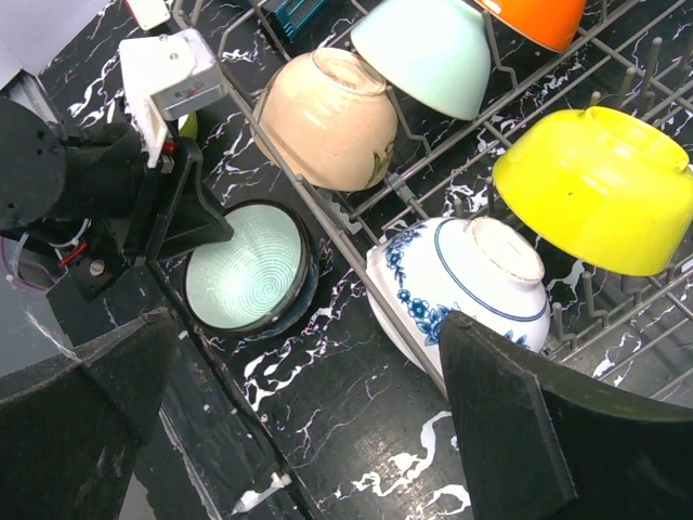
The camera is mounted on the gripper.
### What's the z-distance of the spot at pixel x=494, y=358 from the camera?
around 10.4cm

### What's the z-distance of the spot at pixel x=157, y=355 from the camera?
around 13.2cm

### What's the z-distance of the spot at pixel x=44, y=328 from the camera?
around 52.2cm

